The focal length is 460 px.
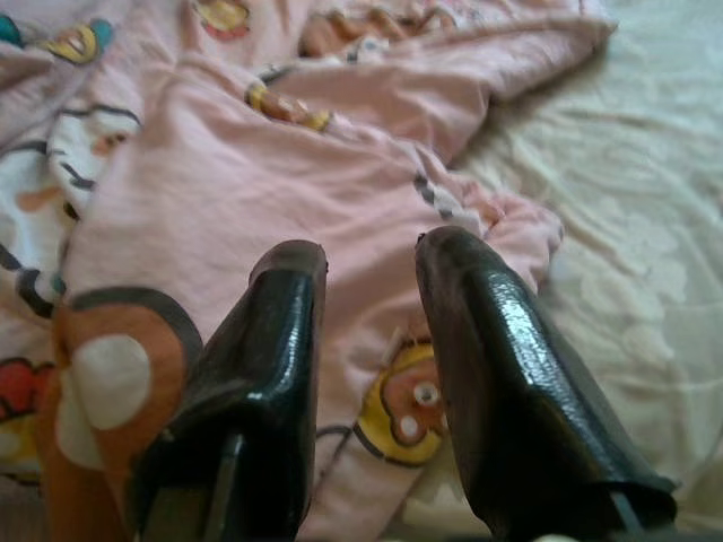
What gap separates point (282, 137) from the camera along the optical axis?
31.0 centimetres

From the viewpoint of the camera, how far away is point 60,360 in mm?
221

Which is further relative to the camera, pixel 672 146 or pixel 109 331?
pixel 672 146

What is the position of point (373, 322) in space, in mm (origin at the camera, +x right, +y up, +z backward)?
(9, -31, -247)

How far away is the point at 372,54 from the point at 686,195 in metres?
0.323

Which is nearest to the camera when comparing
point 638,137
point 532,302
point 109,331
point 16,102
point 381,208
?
point 532,302

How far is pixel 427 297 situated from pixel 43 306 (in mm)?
277

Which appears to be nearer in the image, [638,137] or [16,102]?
[16,102]

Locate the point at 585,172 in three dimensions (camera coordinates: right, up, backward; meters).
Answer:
(0.198, 0.082, -0.388)

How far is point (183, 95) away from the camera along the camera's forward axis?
318 millimetres

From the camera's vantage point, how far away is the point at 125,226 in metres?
0.238

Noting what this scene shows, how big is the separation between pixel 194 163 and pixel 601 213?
303 mm

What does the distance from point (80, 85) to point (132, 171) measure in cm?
20.3

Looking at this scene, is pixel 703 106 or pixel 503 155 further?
pixel 703 106

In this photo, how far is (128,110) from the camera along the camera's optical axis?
0.406 m

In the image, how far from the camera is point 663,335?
0.275 metres

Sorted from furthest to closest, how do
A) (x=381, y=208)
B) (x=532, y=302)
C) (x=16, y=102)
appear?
(x=16, y=102) → (x=381, y=208) → (x=532, y=302)

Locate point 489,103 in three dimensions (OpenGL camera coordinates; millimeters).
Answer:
(130, 160, -440)

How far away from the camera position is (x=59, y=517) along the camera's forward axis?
220mm

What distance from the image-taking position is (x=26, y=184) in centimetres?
33.5

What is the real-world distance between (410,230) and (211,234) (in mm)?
114

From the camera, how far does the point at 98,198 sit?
0.250 meters

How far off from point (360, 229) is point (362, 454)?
0.409ft
